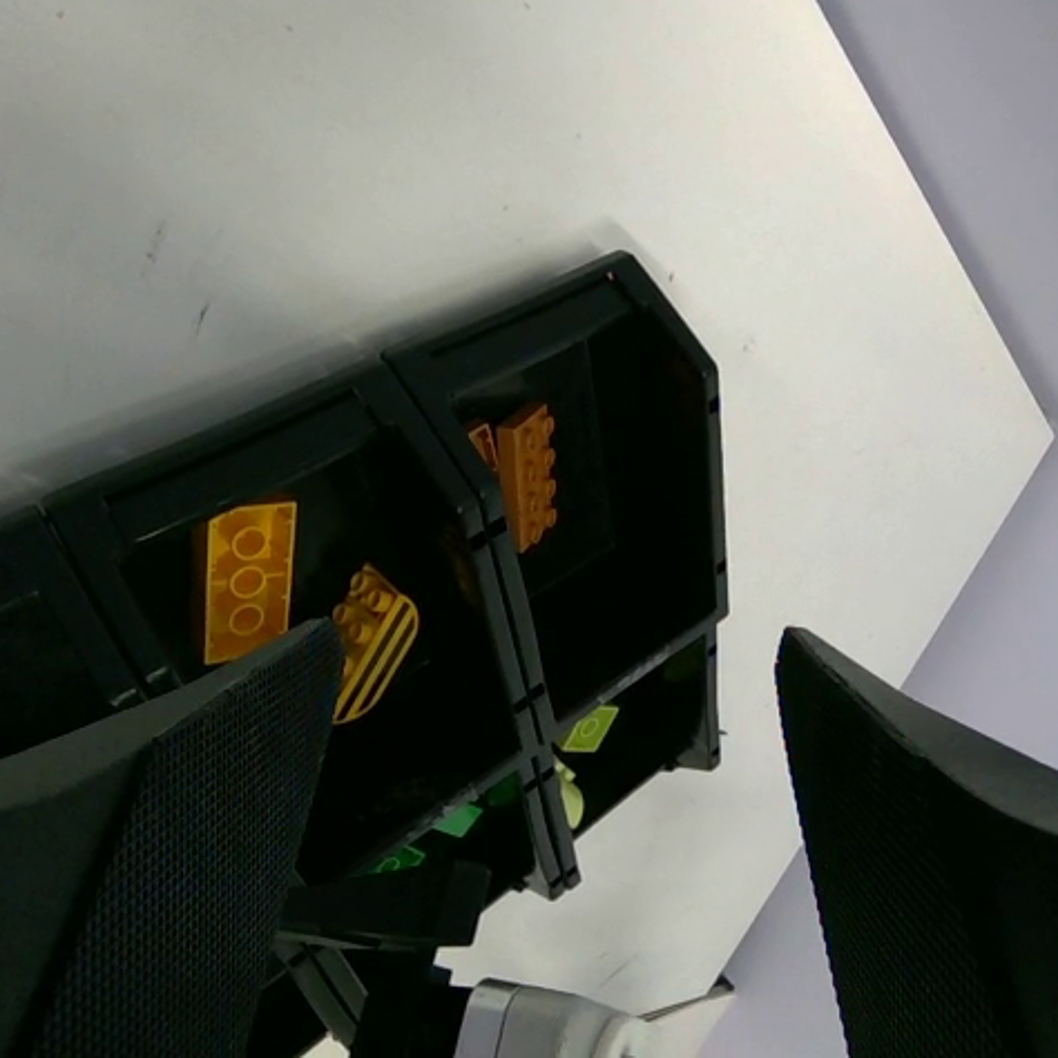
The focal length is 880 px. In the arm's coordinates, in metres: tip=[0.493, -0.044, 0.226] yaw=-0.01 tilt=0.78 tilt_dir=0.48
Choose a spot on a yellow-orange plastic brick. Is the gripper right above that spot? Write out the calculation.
Yellow-orange plastic brick: at (246, 543)
Going straight down, the gripper lands at: (157, 325)
Offset right in the picture ~ 0.007 m
Offset up in the picture ~ -0.077 m
Picture right, in the arm's axes = (cos(yaw), sin(yaw)) = (cos(-0.01), sin(-0.01)) = (1.000, -0.010)
Picture up, in the arm's axes = (-sin(yaw), cos(yaw)) = (0.010, 1.000)
Move = offset right * picture right + offset up * picture up = 0.007 * (1.000, -0.010) + (-0.077) * (0.010, 1.000) = (0.006, -0.077) m
Target = tip + move = (0.493, -0.044) + (0.006, -0.077) = (0.499, -0.121) m
Length of the move = sqrt(0.006**2 + (-0.077)**2) = 0.077 m
Lined up (within 0.02 m)? 0.077 >= 0.02, so no
